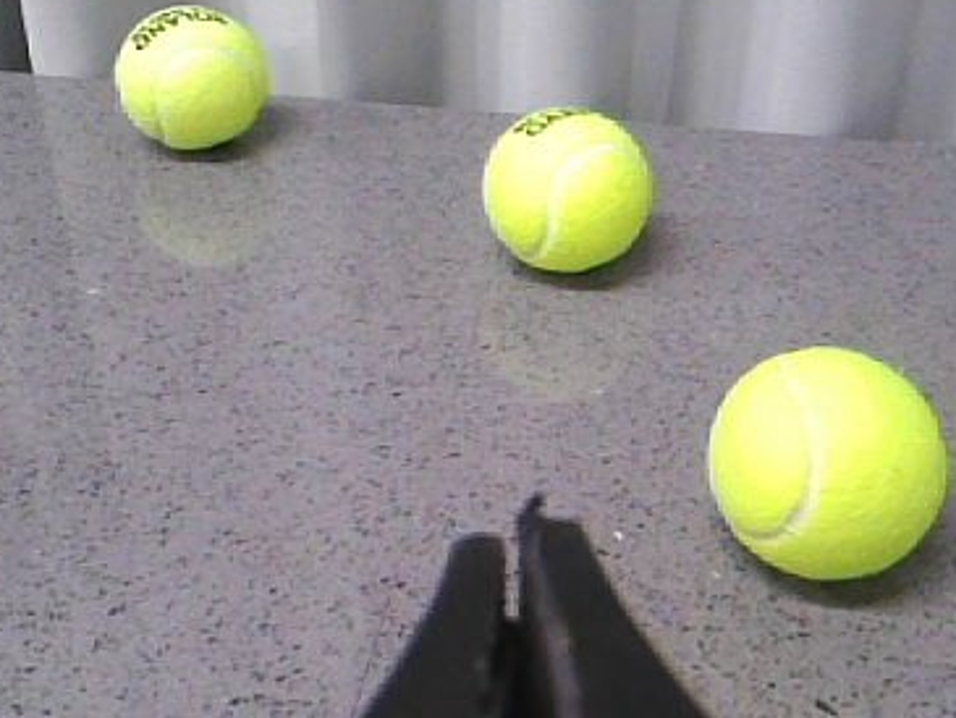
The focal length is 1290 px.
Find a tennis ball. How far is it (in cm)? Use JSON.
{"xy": [828, 452], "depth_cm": 35.3}
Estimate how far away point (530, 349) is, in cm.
48.1
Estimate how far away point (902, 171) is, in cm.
61.5
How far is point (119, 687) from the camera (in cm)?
34.5
